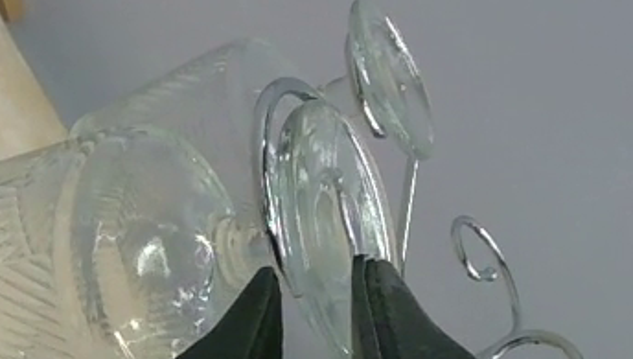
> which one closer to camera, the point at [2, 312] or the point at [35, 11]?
The point at [2, 312]
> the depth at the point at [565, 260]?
0.733m
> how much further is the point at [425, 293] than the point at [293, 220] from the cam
0.606m
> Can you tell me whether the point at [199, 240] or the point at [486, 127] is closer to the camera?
The point at [199, 240]
